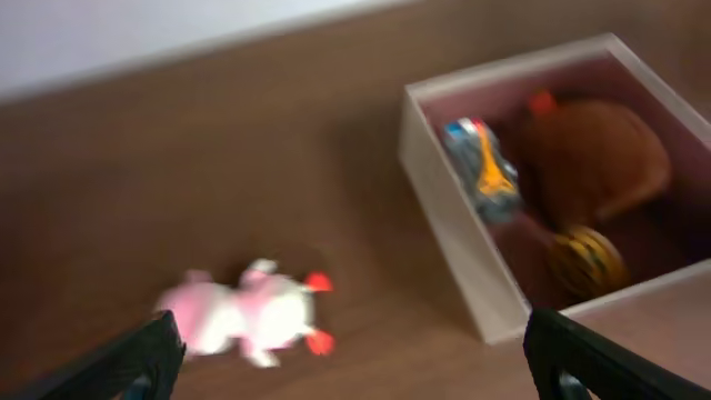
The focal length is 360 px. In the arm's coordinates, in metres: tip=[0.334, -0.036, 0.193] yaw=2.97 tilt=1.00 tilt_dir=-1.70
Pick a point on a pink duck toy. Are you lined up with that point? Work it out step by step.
Pink duck toy: at (258, 315)
Going straight down, the gripper lands at: (373, 385)
Error right in the image ≈ -0.080 m
Error up in the image ≈ 0.043 m
Image right, in the arm's axes = (cos(yaw), sin(yaw)) = (cos(2.97), sin(2.97)) = (-0.985, 0.171)
Image up, in the arm's axes = (-sin(yaw), cos(yaw)) = (-0.171, -0.985)
Move = error right · image right + error up · image up = -0.080 · (-0.985, 0.171) + 0.043 · (-0.171, -0.985) = (0.071, -0.056) m
Goal = tip + move = (0.334, -0.036) + (0.071, -0.056) = (0.405, -0.092) m
Distance to move = √(0.071² + (-0.056)²) = 0.090 m
Lined up (within 0.02 m)? 0.090 ≥ 0.02, so no
